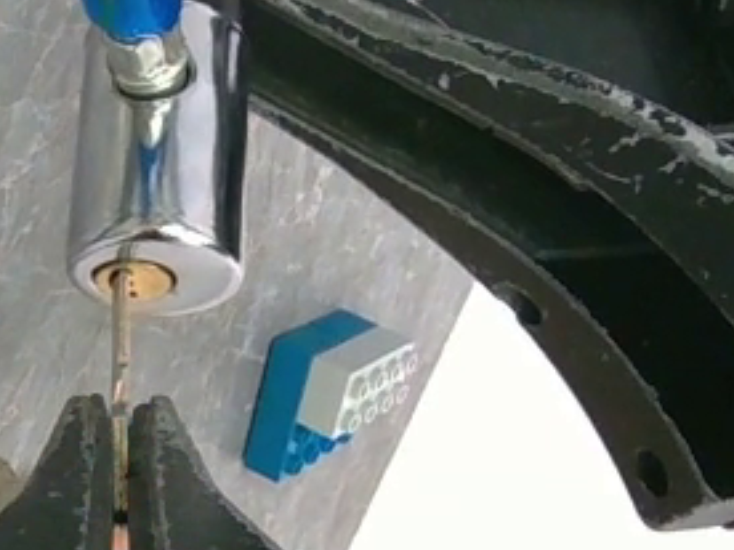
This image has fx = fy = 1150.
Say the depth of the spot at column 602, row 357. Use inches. Close to 7.3 in.
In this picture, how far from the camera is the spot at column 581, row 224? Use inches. Depth: 7.3 in.
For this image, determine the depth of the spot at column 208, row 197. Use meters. Roughly 0.150 m.
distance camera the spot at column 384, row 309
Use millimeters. The spot at column 384, row 309 sits about 602 mm away.
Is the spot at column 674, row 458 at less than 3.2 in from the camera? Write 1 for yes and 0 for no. 0
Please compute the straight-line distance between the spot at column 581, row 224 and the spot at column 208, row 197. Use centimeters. They're about 6.3 cm apart.
